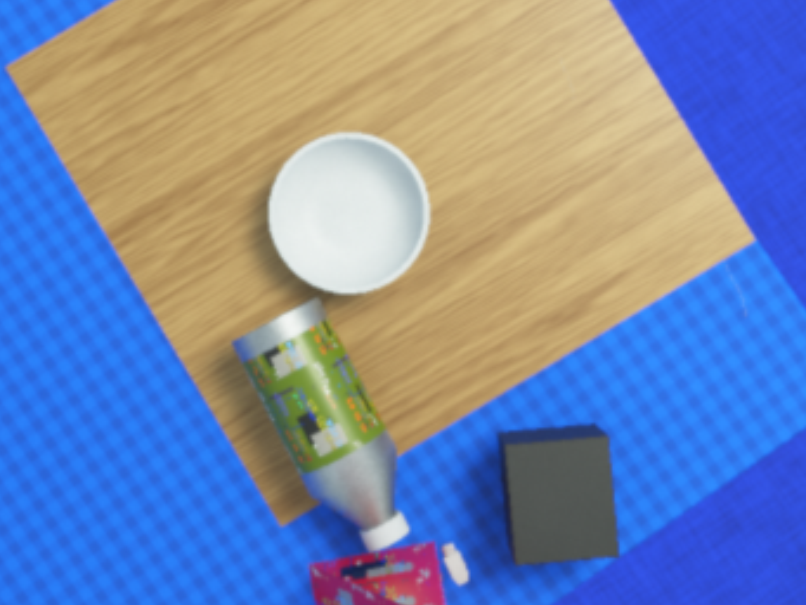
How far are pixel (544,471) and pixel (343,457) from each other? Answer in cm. 13 centimetres
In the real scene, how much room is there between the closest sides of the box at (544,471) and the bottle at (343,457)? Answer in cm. 7 centimetres
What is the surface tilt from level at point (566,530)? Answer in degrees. 0°
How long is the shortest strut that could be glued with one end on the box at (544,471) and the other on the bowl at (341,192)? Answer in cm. 13 centimetres
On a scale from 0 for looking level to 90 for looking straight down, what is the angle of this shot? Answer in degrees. 87°
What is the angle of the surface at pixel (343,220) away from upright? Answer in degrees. 90°
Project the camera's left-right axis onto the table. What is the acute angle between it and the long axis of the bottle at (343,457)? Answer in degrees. 62°
